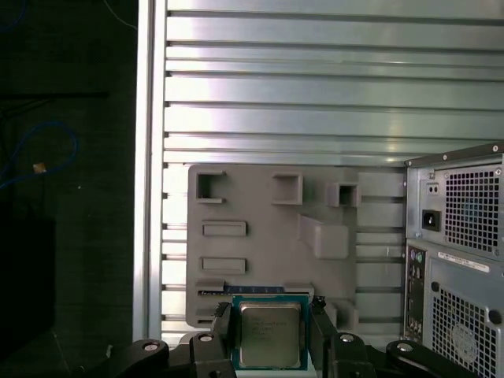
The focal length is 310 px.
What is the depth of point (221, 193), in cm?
40.3
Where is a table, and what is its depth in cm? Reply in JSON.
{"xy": [314, 94], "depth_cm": 41.1}
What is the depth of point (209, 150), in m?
0.412
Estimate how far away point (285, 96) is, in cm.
41.1
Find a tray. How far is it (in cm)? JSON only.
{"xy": [259, 205], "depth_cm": 40.2}
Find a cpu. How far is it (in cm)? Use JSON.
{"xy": [268, 336], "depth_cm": 14.9}
